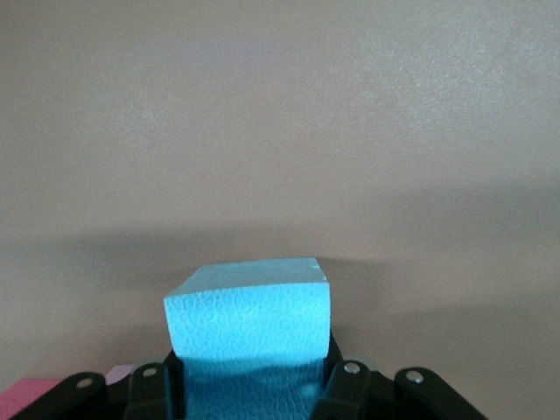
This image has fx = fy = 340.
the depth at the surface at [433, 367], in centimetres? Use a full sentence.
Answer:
The camera sees the surface at [433, 367] at a depth of 17.8 cm.
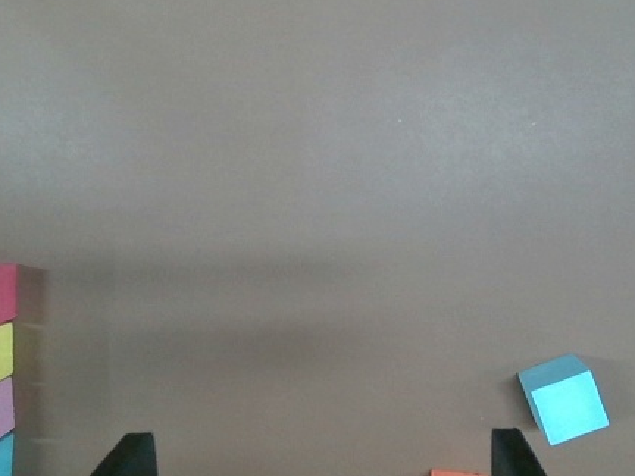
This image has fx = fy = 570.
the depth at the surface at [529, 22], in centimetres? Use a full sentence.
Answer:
The camera sees the surface at [529, 22] at a depth of 55.5 cm.
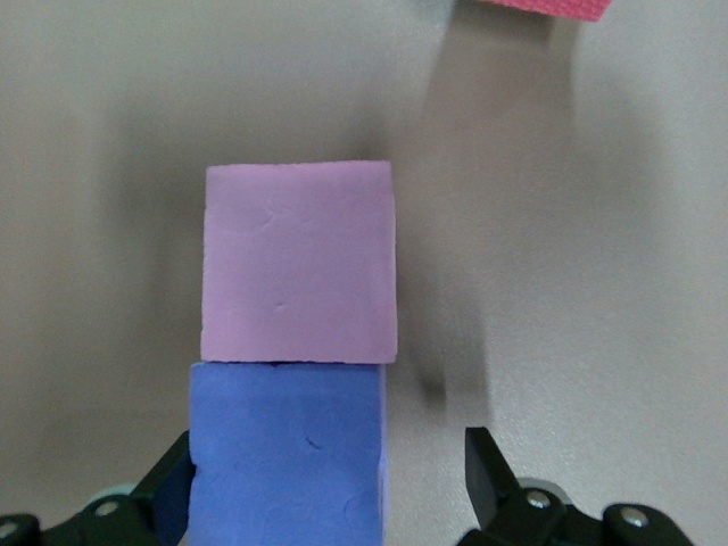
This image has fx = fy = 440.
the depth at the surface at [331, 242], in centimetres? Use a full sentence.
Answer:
The camera sees the surface at [331, 242] at a depth of 13.0 cm.
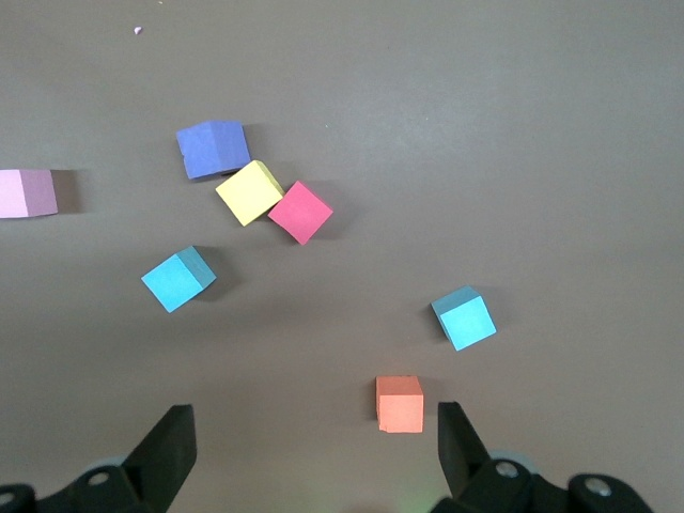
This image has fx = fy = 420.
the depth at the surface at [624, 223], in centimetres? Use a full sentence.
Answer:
The camera sees the surface at [624, 223] at a depth of 59.4 cm.
